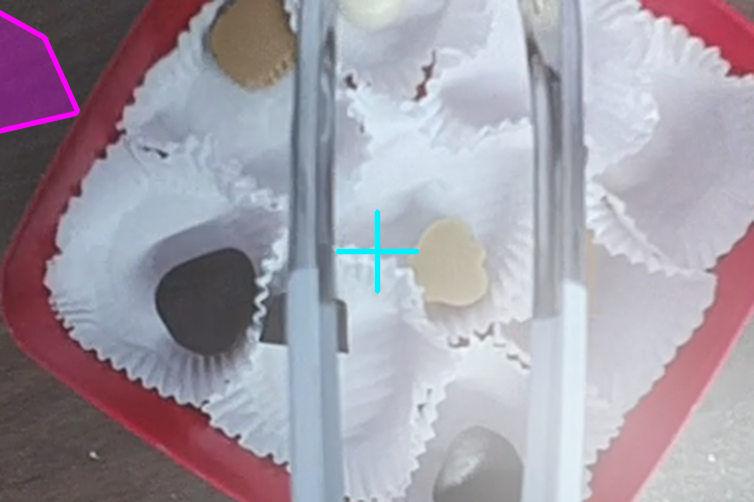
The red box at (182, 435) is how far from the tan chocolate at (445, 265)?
Looks like 0.093 meters.

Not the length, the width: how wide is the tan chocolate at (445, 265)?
Close to 0.023 meters.

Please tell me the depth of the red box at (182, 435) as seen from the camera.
0.174 meters, roughly.

